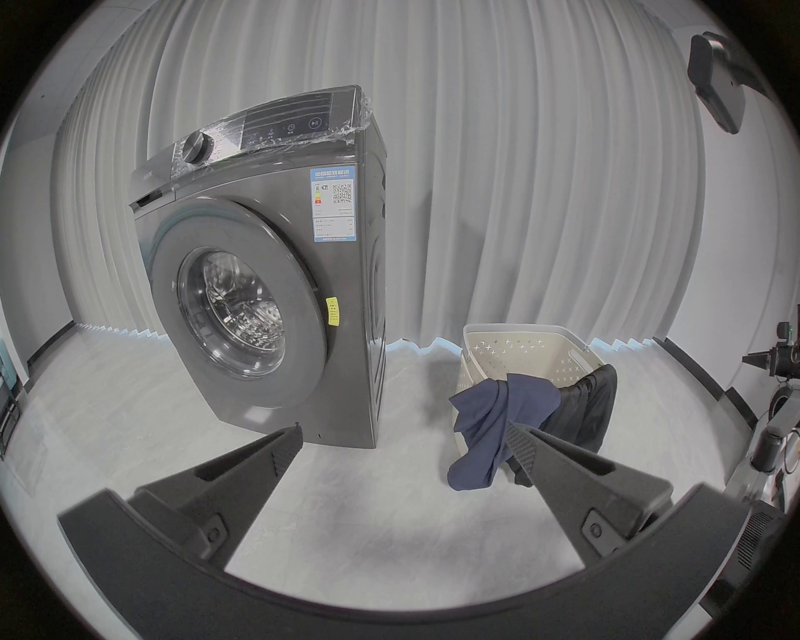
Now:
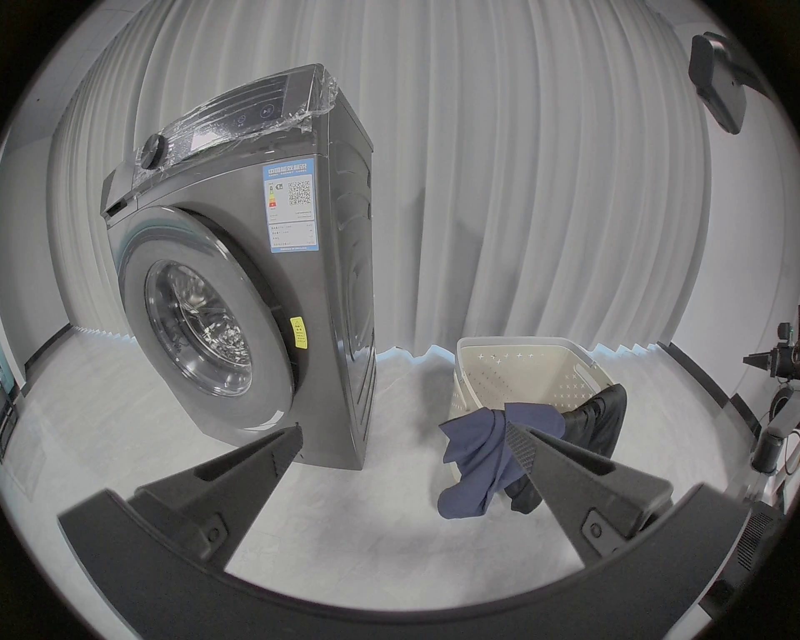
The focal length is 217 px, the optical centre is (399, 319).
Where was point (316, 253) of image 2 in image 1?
[354, 244]
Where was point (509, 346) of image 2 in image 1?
[510, 332]
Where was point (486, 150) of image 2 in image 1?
[488, 156]
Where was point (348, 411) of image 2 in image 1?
[369, 385]
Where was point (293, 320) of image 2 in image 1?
[328, 300]
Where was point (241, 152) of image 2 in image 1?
[290, 155]
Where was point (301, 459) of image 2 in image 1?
[318, 439]
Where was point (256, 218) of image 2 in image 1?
[302, 212]
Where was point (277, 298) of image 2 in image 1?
[316, 281]
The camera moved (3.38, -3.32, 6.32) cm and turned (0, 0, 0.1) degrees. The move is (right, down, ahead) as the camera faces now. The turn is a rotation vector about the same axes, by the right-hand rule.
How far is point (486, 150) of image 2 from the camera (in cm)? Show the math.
In image 1: (488, 156)
Lens distortion: too large to triangulate
Depth by eye ≈ 60.6 cm
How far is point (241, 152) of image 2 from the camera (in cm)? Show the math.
In image 1: (290, 155)
Lens distortion: too large to triangulate
Depth by eye ≈ 18.6 cm
